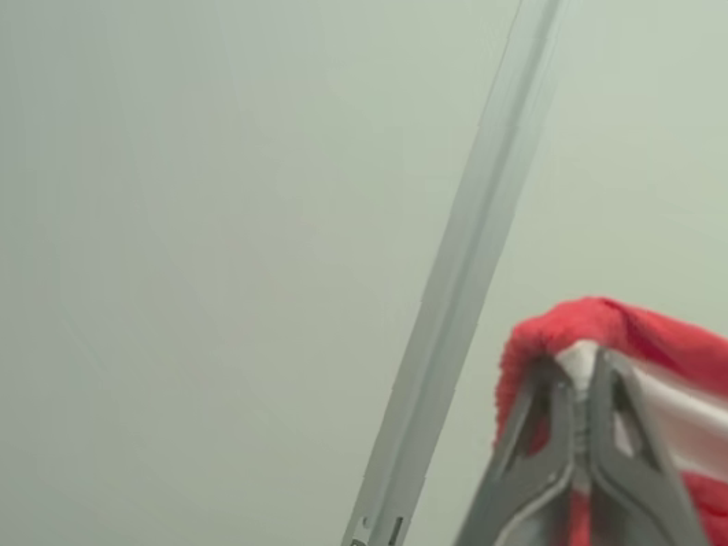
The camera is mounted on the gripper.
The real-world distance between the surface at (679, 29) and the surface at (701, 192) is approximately 19.7 centimetres.
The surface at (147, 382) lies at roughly 64.1 centimetres from the camera.
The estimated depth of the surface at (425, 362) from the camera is 71.2 centimetres.
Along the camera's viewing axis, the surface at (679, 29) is 75.3 centimetres out.
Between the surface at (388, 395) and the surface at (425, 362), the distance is 5.1 centimetres.
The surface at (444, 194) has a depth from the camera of 69.7 centimetres.
